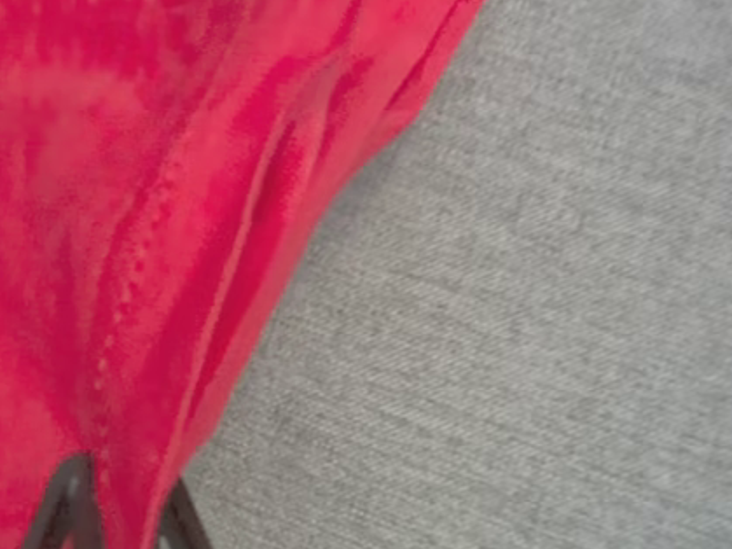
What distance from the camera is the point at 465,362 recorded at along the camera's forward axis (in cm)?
16.4

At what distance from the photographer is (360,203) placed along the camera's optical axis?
16.8cm

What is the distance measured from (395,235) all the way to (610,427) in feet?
0.162

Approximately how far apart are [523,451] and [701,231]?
0.163ft

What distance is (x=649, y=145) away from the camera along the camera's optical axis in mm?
179

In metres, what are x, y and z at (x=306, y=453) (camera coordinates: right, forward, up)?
(-0.010, 0.156, -0.032)

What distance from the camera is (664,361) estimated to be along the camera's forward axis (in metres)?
0.169

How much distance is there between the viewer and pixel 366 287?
0.165 meters

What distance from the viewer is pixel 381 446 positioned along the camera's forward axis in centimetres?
15.8

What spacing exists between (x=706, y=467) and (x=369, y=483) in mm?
55

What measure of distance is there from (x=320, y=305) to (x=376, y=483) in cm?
3.3

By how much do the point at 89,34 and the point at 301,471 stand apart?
0.085 metres

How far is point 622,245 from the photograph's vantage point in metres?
0.173

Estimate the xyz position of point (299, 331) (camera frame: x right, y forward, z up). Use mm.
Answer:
(-12, 161, -10)

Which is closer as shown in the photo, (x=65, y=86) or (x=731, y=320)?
(x=65, y=86)

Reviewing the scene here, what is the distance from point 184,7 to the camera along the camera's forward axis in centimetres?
14.6

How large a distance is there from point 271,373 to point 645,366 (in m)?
0.063

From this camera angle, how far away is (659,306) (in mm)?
171

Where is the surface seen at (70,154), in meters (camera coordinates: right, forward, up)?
(-0.047, 0.137, 0.020)

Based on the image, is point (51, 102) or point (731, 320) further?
point (731, 320)
